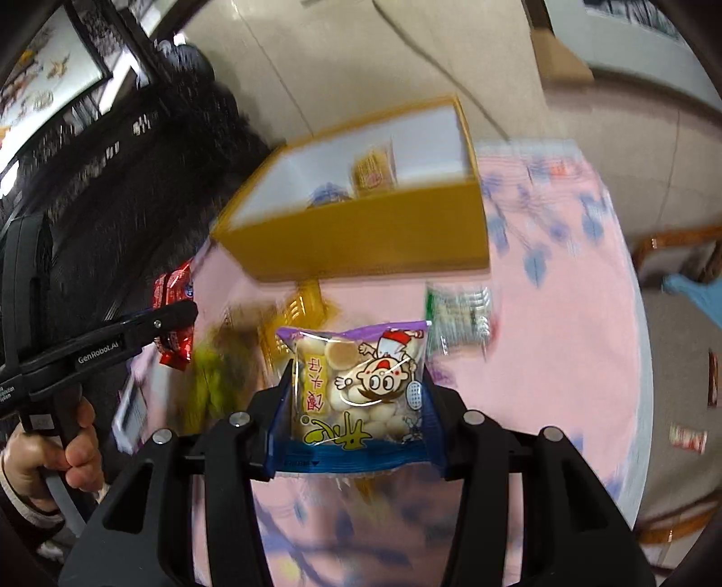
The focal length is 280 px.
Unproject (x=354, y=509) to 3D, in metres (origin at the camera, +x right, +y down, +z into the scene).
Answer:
(-0.004, 0.181, 0.185)

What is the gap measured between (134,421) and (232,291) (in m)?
0.33

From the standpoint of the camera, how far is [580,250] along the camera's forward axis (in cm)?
23.0

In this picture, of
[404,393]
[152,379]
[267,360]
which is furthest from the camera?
[152,379]

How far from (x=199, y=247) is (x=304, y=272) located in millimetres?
298

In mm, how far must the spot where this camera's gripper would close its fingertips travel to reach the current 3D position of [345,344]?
25

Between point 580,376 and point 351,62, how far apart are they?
560mm

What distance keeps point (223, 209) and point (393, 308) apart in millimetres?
459

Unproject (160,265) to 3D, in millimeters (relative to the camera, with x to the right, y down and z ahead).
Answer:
(-386, -59, 440)

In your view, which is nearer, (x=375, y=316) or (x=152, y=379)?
(x=375, y=316)

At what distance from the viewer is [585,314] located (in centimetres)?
19.5

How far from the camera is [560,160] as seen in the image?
0.32m

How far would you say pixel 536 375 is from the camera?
0.631 feet

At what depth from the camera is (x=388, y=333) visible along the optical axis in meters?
0.12

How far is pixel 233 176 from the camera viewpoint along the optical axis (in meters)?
0.57

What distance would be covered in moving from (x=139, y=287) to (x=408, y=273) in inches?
19.01

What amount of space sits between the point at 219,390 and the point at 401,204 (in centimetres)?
29.6

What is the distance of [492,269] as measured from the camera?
10.62 inches

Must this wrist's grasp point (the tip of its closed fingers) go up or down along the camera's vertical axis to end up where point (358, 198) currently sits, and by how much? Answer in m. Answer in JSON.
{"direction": "up", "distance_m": 0.119}

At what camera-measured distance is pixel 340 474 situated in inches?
3.57

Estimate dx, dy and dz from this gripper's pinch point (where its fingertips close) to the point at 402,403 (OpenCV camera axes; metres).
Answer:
(0.016, 0.005, -0.028)

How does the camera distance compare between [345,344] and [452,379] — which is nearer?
[345,344]

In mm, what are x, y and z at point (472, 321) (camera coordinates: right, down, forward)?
(101, 22, 231)

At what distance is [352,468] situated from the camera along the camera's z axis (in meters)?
0.09

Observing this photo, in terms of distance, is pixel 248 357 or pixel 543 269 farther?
pixel 248 357

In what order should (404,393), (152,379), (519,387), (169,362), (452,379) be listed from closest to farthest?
(404,393), (169,362), (519,387), (452,379), (152,379)

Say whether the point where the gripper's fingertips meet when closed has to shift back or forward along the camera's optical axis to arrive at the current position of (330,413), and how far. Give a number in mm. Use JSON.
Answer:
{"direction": "back", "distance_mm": 29}
